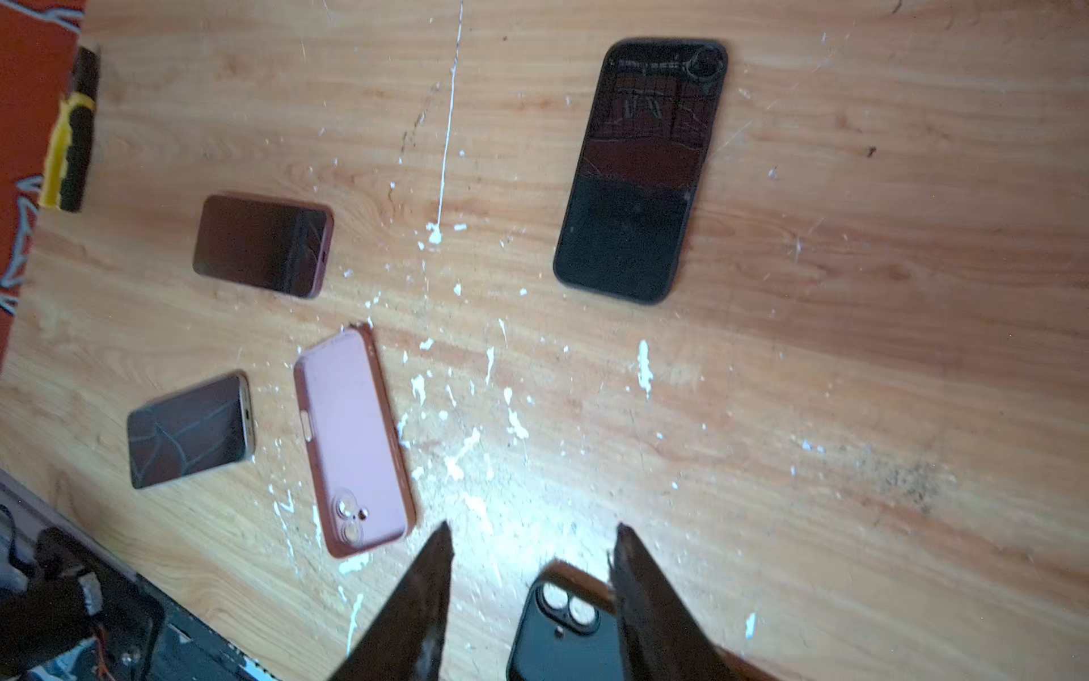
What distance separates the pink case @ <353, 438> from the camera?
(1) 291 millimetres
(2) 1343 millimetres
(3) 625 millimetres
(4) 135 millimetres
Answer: 1
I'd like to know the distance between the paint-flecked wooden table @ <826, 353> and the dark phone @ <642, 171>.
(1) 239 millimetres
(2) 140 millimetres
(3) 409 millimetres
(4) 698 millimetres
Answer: 2
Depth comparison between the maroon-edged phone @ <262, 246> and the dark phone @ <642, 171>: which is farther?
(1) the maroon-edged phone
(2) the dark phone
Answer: 1
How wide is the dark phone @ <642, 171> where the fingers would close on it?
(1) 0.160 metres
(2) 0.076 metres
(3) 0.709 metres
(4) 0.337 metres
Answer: 2
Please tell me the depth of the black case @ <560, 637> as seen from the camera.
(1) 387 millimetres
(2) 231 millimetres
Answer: 2
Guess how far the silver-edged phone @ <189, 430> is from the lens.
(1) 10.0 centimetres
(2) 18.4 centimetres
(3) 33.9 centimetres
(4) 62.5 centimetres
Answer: 3
